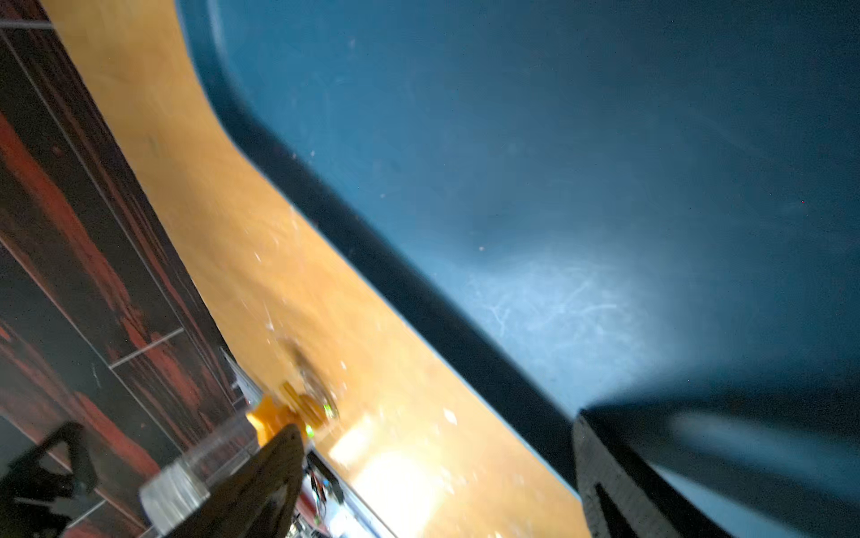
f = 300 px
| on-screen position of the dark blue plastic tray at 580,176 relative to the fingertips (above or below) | above |
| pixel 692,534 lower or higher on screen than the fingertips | lower |
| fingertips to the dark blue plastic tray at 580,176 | 3.2 inches |
